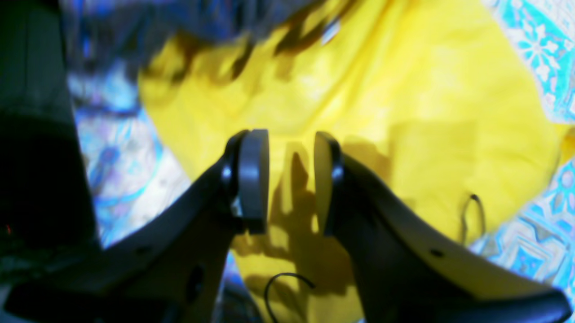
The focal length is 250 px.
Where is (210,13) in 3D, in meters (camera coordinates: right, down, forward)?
(-0.066, -0.127, 0.209)

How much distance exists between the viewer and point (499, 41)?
0.20 meters

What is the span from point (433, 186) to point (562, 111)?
12.6 cm

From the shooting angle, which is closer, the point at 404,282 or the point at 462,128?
the point at 404,282

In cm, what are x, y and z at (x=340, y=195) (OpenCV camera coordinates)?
(2.0, 1.3, 9.3)

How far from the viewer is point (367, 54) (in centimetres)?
19.7

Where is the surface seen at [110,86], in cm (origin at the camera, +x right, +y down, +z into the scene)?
(-15.3, -6.5, 21.1)

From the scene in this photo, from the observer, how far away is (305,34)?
20.3 centimetres

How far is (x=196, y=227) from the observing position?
6.8 centimetres

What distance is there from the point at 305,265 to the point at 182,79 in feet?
0.61

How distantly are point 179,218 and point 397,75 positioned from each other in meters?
0.20

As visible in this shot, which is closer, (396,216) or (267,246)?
(396,216)

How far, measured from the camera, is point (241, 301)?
20.4 centimetres

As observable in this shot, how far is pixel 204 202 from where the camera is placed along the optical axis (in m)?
0.07

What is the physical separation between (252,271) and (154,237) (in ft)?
0.53

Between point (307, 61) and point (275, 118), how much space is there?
5.4cm

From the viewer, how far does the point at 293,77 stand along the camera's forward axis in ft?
0.67

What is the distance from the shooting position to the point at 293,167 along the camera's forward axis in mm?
203

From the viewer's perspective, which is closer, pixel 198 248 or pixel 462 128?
pixel 198 248

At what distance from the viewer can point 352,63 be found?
19.9 centimetres

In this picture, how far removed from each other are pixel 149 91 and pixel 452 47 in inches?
10.04
